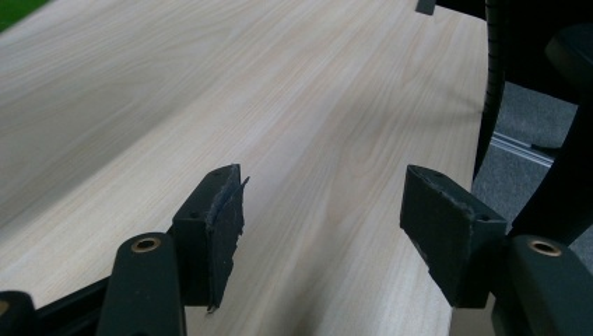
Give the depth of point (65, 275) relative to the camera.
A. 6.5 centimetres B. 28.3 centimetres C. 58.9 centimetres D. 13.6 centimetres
D
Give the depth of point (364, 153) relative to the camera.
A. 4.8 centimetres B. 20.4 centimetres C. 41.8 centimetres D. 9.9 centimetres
B
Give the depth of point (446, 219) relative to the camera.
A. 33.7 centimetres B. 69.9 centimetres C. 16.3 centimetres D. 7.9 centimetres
D
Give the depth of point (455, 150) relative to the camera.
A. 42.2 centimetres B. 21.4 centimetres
B
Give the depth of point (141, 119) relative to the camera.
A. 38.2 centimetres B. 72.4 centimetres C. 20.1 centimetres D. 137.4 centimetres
C
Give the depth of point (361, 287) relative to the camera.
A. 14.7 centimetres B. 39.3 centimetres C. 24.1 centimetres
A
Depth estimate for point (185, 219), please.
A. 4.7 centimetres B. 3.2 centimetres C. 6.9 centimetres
C
